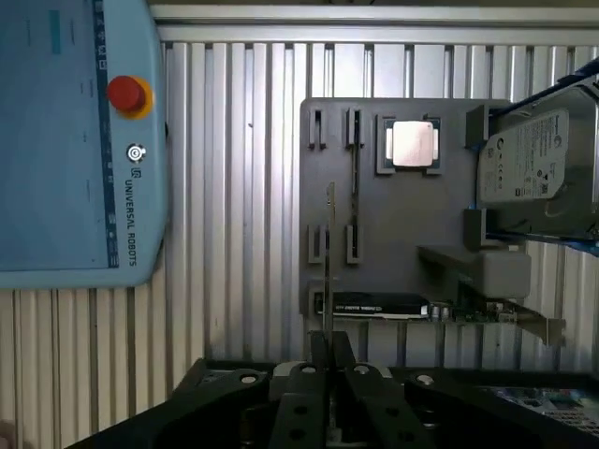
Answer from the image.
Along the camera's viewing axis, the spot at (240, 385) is 96 mm out.
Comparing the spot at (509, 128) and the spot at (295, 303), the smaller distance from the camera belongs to the spot at (509, 128).
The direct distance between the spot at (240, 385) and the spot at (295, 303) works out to 282 mm.
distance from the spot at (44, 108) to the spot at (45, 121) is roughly 12 mm
